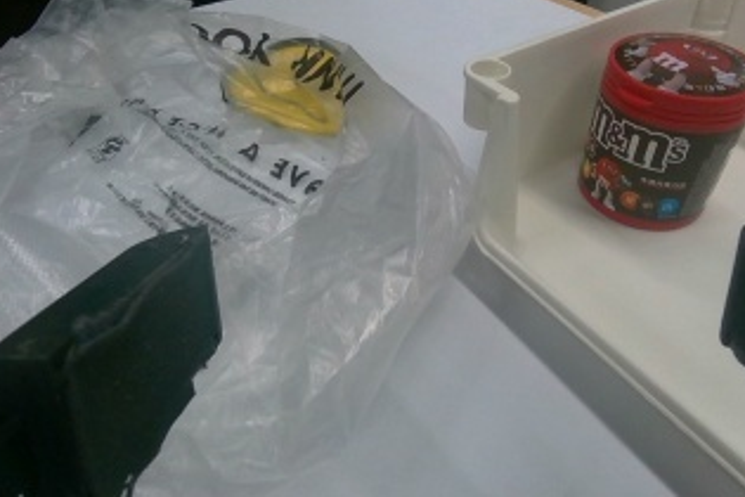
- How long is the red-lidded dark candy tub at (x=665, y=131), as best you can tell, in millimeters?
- 93 mm
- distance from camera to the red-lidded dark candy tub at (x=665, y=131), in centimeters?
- 21.4 cm
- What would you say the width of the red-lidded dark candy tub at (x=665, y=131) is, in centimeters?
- 6.0 cm
